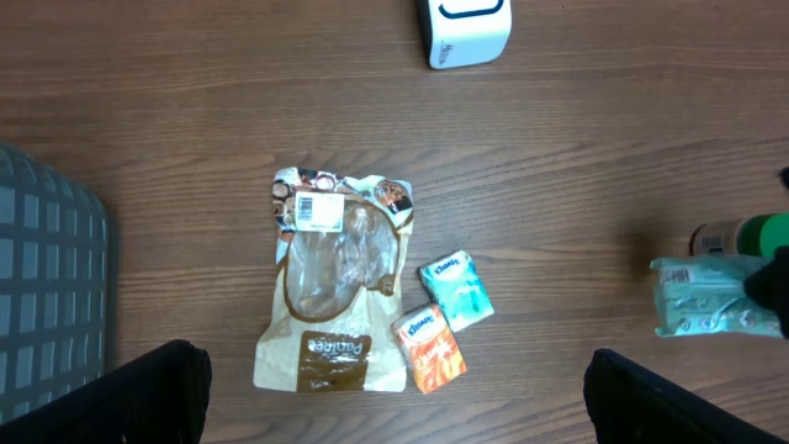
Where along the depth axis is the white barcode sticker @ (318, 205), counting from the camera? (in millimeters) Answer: About 410 mm
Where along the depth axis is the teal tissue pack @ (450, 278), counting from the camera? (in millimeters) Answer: About 413 mm
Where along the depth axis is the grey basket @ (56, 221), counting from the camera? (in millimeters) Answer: About 310 mm
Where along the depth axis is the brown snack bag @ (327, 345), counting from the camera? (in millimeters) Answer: About 396 mm
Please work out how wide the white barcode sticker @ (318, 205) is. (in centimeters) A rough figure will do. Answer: About 5 cm
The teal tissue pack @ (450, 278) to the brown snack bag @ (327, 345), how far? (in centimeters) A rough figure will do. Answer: About 14 cm
